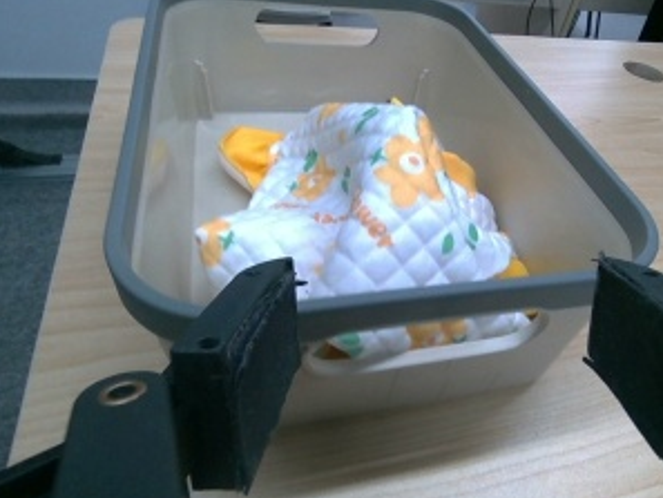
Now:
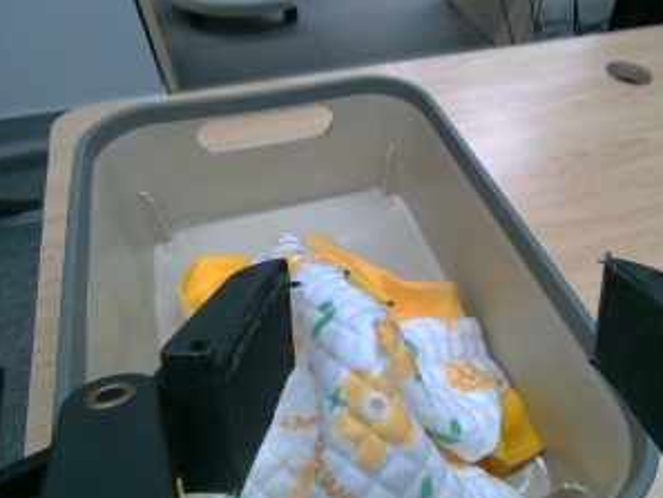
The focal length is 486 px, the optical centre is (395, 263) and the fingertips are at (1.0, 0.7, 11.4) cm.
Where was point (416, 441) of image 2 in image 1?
[443, 201]
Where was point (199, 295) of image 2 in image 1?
[238, 154]
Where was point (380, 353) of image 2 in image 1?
[419, 132]
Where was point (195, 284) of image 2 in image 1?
[234, 145]
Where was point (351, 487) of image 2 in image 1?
[384, 219]
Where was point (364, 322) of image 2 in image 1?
[408, 110]
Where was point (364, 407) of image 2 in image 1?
[402, 162]
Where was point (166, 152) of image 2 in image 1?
[225, 28]
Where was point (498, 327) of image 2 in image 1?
[510, 214]
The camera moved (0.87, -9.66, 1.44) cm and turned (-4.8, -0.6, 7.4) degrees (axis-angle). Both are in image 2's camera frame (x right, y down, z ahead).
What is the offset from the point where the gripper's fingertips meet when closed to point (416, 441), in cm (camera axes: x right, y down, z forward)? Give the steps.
In image 1: (443, 201)
Lens distortion: small
With the camera's turn undone = (443, 201) rotated by (4.8, 0.6, -7.4) degrees = (438, 153)
Shift in y = 153 - 441 = -288 px
Pixels from centre = 153 - 263 = -110 px
Depth = (focal length * move down - pixels from centre * move ahead) / shift = (486 * (-9.66) - (-110) * 1.44) / (-288) = (-4694.76 - (-158.4)) / (-288) = -4536.36 / (-288) = 15.8 cm
Right of the camera = (x - centre x) * depth / focal length = (416 - 395) * 15.8 / 486 = 0.7 cm
Down from the camera = (y - centre y) * depth / focal length = (441 - 263) * 15.8 / 486 = 5.8 cm
Offset = (right, down, depth) - fingertips = (0.7, 5.8, 15.8) - (1.0, 0.7, 11.4) = (-0.3, 5.1, 4.4) cm
Between the fingers? no
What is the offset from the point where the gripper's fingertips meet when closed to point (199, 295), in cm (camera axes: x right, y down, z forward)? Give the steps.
In image 1: (238, 154)
Lens distortion: small
With the camera's turn undone = (238, 154) rotated by (4.8, 0.6, -7.4) degrees = (225, 132)
Shift in y = 132 - 295 = -163 px
Pixels from centre = 132 - 263 = -131 px
Depth = (focal length * move down - pixels from centre * move ahead) / shift = (486 * (-9.66) - (-131) * 1.44) / (-163) = (-4694.76 - (-188.64)) / (-163) = -4506.12 / (-163) = 27.6 cm
Right of the camera = (x - centre x) * depth / focal length = (199 - 395) * 27.6 / 486 = -11.1 cm
Down from the camera = (y - centre y) * depth / focal length = (295 - 263) * 27.6 / 486 = 1.8 cm
Offset = (right, down, depth) - fingertips = (-11.1, 1.8, 27.6) - (1.0, 0.7, 11.4) = (-12.1, 1.1, 16.2) cm
Between the fingers? no
